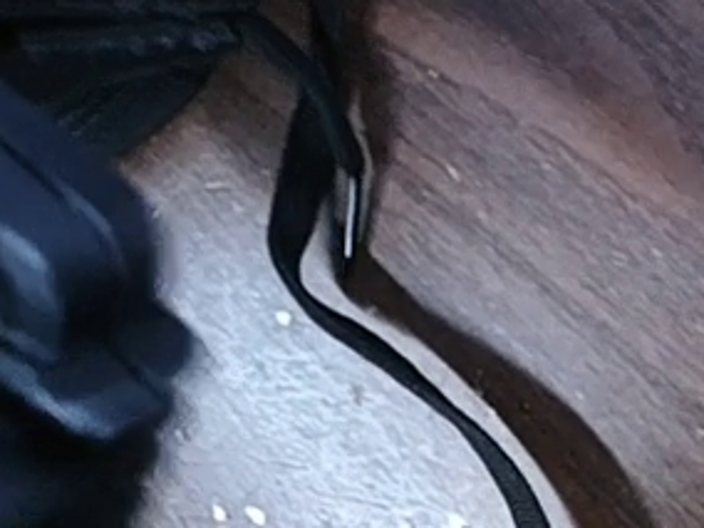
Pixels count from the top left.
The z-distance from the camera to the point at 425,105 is 6.3 inches.
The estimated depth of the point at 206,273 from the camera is 7.2 inches.
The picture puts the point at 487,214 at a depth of 6.0 inches.
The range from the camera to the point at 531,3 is 5.9 inches.
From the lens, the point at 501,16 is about 6.0 inches away.
